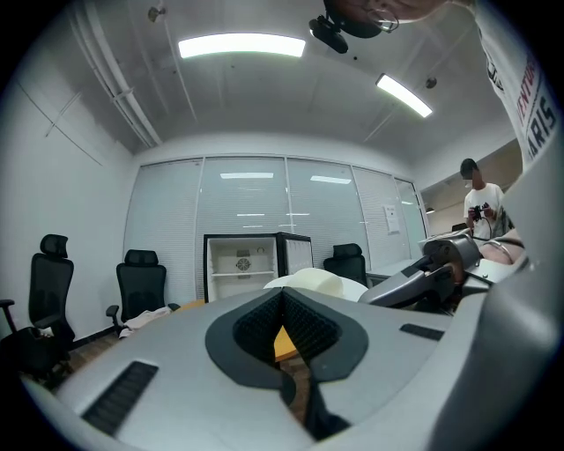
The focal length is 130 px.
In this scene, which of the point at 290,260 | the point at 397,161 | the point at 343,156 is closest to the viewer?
the point at 290,260

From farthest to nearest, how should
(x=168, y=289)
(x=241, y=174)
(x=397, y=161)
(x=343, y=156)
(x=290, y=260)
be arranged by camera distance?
1. (x=397, y=161)
2. (x=343, y=156)
3. (x=241, y=174)
4. (x=168, y=289)
5. (x=290, y=260)

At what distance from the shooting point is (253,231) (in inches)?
53.79

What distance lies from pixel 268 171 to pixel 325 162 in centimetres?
87.7

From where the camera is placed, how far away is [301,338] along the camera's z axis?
0.253 feet

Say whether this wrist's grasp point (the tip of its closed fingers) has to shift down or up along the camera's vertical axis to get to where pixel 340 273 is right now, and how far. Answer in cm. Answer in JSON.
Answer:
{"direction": "down", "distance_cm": 47.3}

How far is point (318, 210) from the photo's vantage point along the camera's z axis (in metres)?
1.57

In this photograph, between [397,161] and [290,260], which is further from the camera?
[397,161]

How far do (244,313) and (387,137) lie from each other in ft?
13.18

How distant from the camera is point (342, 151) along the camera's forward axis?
6.378 ft

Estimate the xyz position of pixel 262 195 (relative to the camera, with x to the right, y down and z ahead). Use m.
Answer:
(-0.230, -0.331, 1.492)

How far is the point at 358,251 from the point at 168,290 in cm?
205.2

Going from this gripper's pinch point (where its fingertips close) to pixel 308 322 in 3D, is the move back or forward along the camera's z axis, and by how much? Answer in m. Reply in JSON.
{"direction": "back", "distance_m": 0.038}

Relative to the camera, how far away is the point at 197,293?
3.573 feet

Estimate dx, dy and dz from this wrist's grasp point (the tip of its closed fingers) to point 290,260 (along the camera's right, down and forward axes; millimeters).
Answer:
(36, 144, 594)

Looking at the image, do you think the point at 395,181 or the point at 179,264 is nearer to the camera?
the point at 179,264

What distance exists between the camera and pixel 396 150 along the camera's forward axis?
7.771 ft

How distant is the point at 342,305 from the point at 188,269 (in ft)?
4.92

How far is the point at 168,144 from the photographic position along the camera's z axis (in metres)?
1.43

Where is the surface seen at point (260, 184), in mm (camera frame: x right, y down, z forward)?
(-258, -467, 1524)

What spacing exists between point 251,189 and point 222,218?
458 millimetres

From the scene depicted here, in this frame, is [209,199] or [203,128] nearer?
[209,199]

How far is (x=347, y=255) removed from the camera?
4.384ft

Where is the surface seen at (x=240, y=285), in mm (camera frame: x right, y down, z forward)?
(-271, 400, 789)

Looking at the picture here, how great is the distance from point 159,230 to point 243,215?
99.0 centimetres

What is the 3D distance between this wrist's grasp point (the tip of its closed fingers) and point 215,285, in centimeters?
76.7

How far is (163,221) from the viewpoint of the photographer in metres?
1.20
